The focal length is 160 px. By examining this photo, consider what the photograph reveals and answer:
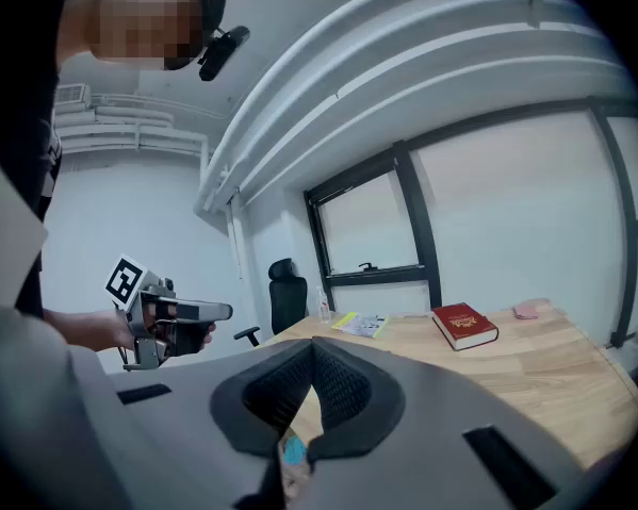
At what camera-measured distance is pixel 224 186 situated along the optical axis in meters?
1.312

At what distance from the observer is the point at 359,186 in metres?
1.252

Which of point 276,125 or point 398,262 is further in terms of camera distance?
point 398,262

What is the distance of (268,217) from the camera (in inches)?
60.31

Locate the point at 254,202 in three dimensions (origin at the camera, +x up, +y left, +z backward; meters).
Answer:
(0.591, 0.729, -1.685)

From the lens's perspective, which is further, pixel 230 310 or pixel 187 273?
pixel 187 273

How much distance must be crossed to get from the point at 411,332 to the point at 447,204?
843 millimetres

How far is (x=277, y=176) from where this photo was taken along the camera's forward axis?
4.464 feet

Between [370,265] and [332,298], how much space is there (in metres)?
0.517

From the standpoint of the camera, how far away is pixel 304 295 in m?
1.191

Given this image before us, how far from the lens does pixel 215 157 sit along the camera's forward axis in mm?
947

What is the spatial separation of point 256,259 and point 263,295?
1.386ft

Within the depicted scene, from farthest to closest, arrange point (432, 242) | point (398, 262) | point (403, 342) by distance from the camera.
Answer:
point (398, 262)
point (432, 242)
point (403, 342)

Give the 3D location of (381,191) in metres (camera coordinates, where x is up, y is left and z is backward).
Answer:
(0.491, -0.484, -1.148)

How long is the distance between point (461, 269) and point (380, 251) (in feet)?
1.944

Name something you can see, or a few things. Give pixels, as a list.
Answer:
- red book [464, 323]

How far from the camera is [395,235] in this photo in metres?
1.139

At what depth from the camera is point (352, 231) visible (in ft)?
4.499
